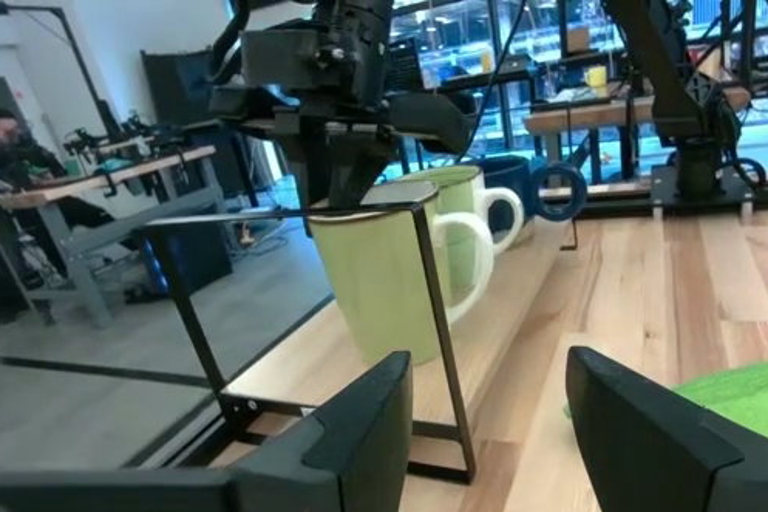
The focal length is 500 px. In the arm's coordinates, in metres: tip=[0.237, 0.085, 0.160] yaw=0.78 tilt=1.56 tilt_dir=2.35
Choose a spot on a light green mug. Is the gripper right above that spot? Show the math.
Light green mug: at (365, 242)
Where the gripper would land: below the picture
Offset right in the picture ≈ -0.063 m
Offset up in the picture ≈ 0.210 m
Picture right, in the arm's axes = (cos(yaw), sin(yaw)) = (cos(0.78), sin(0.78)) = (0.711, 0.703)
Picture up, in the arm's axes = (-sin(yaw), cos(yaw)) = (-0.703, 0.711)
Move = offset right * picture right + offset up * picture up = -0.063 * (0.711, 0.703) + 0.210 * (-0.703, 0.711) = (-0.192, 0.105) m
Goal = tip + move = (0.237, 0.085) + (-0.192, 0.105) = (0.045, 0.190) m
Distance to move = sqrt((-0.192)^2 + 0.105^2) = 0.219 m
Lined up (within 0.02 m)? 0.219 >= 0.02, so no
